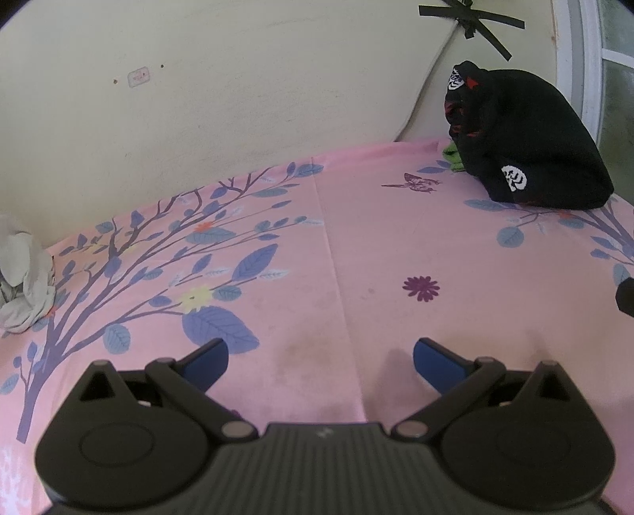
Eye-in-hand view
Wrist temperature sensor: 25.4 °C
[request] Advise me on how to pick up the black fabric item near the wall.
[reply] Pinch a fold of the soft black fabric between the fingers and lift it slowly so that it doesn't slip.
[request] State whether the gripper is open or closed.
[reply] The gripper is open, with a wide gap between its two fingers.
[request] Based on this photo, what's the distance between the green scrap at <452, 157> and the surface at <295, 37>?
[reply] 30.6 cm.
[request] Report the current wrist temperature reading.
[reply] The wrist temperature sensor reads 25.4 °C.
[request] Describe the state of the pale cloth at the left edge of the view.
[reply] It is crumpled in a loose heap.
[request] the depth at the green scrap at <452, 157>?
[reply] 41.6 cm.
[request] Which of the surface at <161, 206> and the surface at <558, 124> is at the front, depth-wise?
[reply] The surface at <558, 124>.
